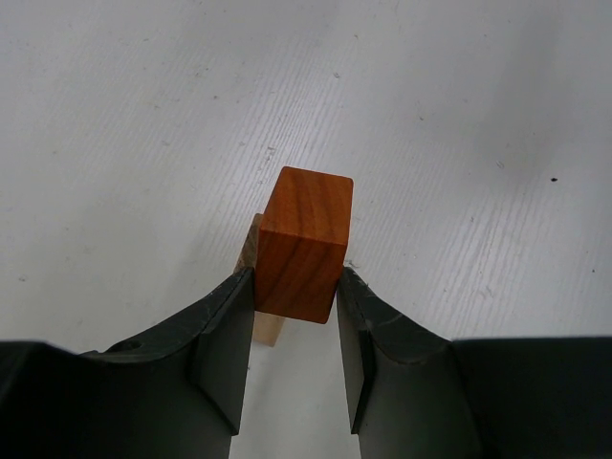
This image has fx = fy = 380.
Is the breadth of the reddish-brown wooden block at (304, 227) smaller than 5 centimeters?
Yep
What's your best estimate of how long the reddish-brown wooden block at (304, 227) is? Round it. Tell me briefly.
A ruler laid along the reddish-brown wooden block at (304, 227) would read about 6 centimeters.
